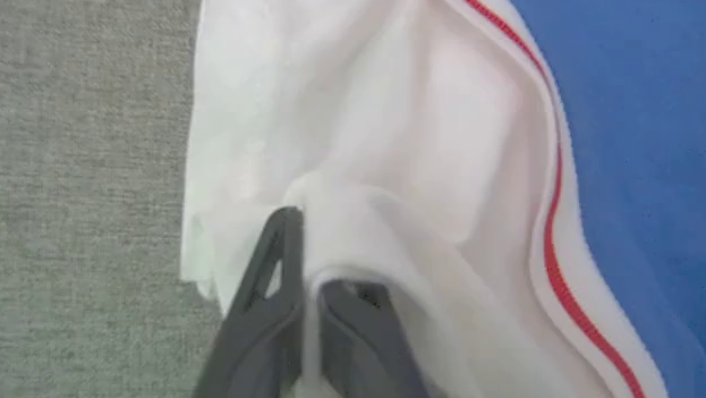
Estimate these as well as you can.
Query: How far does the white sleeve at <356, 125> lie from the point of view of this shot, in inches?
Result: 4.6 inches
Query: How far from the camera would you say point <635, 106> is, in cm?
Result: 15.0 centimetres
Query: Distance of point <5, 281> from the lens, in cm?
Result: 11.4 centimetres
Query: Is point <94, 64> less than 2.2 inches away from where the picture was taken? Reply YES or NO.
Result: NO
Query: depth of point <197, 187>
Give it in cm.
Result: 12.0 centimetres
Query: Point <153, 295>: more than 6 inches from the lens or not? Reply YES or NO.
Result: NO
